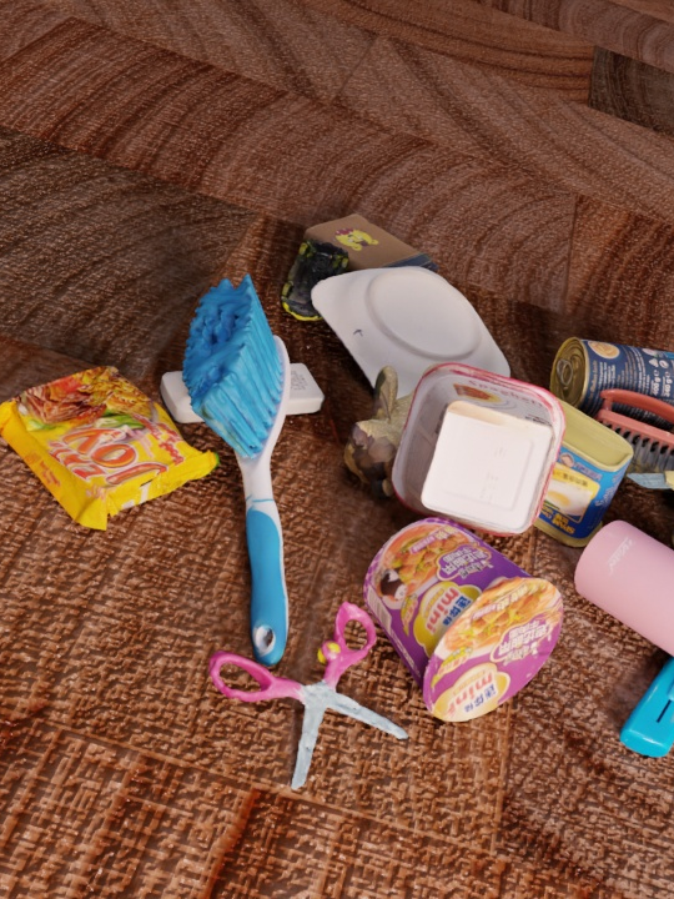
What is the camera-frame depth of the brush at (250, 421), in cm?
80.6
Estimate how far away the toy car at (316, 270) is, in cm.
107.6
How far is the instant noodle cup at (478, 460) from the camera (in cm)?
81.4
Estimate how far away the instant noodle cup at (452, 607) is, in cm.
75.0
